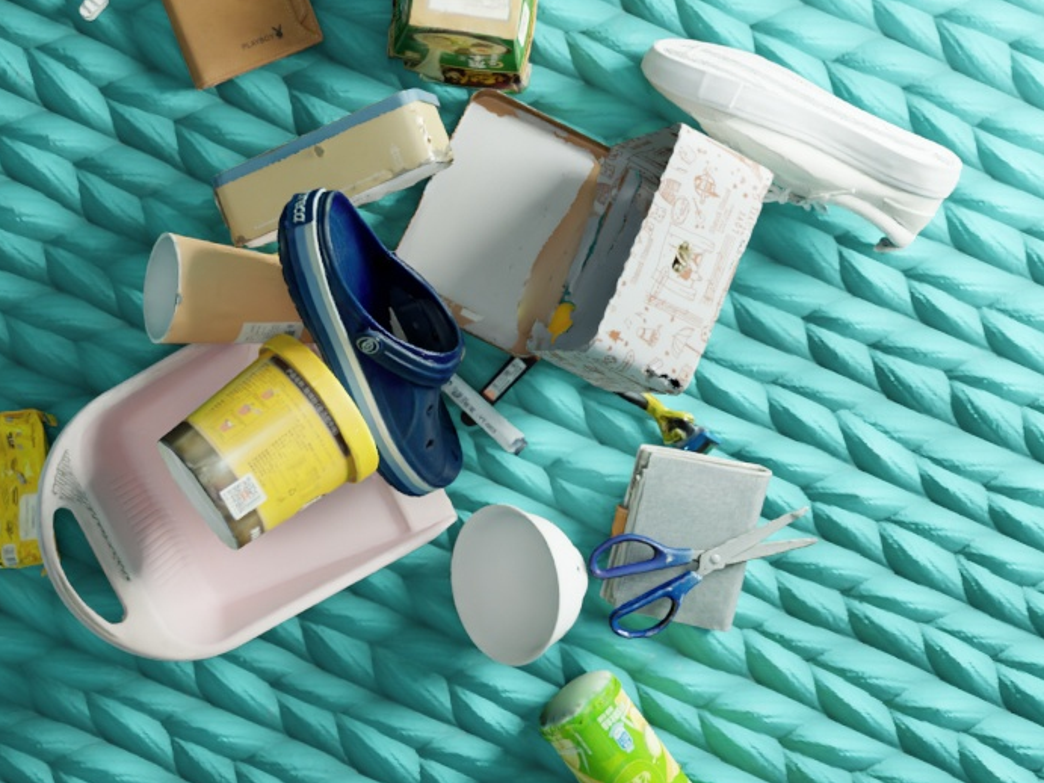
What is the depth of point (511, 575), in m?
1.004
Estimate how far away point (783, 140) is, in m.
0.990
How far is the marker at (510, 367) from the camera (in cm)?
106.7
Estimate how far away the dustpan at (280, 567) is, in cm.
100.7
